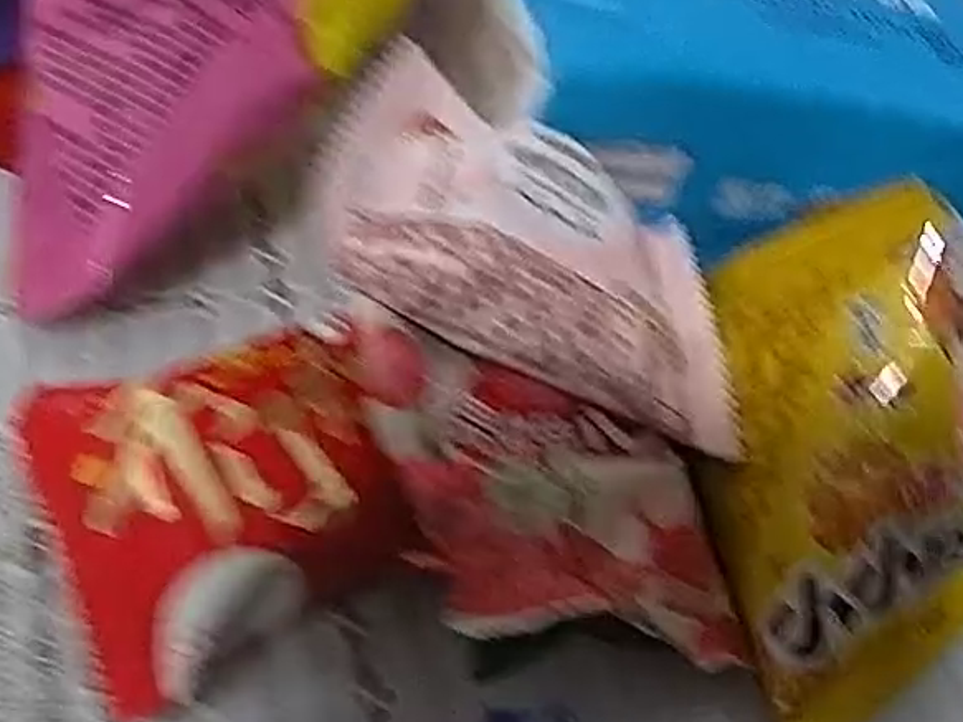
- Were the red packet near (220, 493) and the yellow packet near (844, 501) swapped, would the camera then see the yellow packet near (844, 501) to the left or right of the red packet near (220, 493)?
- left
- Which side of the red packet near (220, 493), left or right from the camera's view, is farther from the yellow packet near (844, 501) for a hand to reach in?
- left
